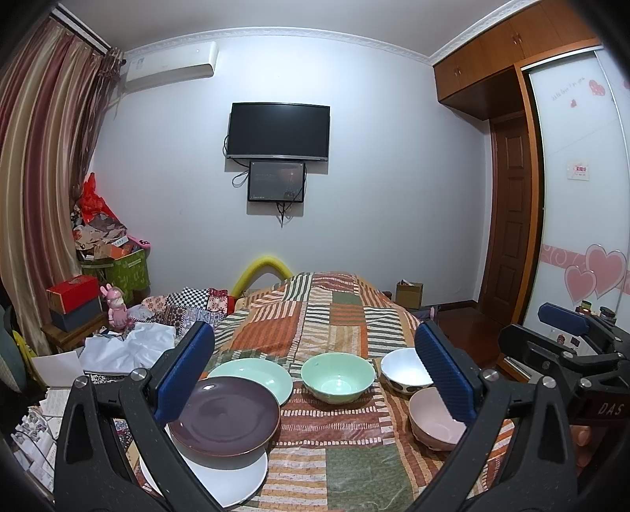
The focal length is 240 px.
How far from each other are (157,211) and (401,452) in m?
1.994

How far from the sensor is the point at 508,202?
171.5 cm

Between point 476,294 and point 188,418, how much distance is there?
2.690 m

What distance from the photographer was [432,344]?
91mm

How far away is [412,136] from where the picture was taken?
1766mm

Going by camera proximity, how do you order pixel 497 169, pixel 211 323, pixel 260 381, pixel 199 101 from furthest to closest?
pixel 497 169 > pixel 199 101 > pixel 211 323 > pixel 260 381

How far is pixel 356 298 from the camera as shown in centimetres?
89.2

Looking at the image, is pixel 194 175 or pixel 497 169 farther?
pixel 497 169

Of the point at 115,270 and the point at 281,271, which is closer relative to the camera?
the point at 115,270

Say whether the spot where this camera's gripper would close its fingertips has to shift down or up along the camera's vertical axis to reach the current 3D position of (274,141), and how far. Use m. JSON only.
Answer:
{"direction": "up", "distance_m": 0.826}

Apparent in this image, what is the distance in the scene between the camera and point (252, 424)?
31.3 centimetres

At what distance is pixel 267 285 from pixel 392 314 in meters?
1.205

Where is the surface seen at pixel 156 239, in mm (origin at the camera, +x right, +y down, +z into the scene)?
(-1257, -118, 1608)

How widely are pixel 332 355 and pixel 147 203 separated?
72.03 inches

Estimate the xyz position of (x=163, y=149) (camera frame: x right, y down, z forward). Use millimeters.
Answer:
(-1180, -821, 1484)

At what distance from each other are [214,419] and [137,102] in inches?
91.65

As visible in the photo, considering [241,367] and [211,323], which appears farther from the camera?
[211,323]

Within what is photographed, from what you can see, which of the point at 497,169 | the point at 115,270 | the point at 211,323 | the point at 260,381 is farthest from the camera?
the point at 497,169

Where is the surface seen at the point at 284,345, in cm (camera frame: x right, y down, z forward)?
(-8.4, 24.2, 61.0)

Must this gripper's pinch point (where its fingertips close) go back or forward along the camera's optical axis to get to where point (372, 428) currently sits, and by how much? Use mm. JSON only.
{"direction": "forward", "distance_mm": 182}

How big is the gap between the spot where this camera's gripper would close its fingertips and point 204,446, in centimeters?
33.3

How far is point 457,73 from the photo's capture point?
4.454 ft

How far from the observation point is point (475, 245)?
209.0cm

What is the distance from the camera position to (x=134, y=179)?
147.9 centimetres

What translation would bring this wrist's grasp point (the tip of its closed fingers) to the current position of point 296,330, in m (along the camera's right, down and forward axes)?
(-0.056, 0.186, 0.549)

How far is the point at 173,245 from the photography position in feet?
5.392

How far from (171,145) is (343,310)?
1735 mm
